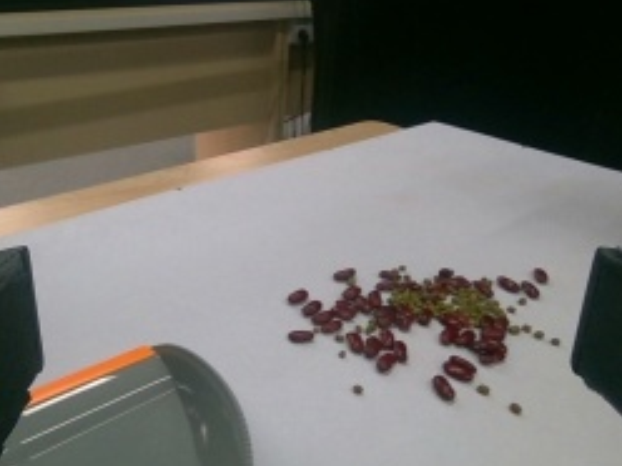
Of the spot at (x=472, y=339) and the spot at (x=161, y=31), is the latter farther from the camera?
yes
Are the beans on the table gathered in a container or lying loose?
Lying loose, scattered in a pile
Is the spot at (x=131, y=457) farther from the camera than the beans at (x=452, y=336), or is it the other way around?
the beans
Say the depth of the spot at (x=573, y=407).
0.279 m
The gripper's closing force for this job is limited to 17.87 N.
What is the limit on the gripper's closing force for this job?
The closing force is limited to 17.87 N.
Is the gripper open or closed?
The gripper is open, with its two dark fingers far apart at the sides of the view.
Straight-line distance, the spot at (x=79, y=417) to the beans at (x=452, y=336)?
0.206 m
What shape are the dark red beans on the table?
Oval, like kidneys
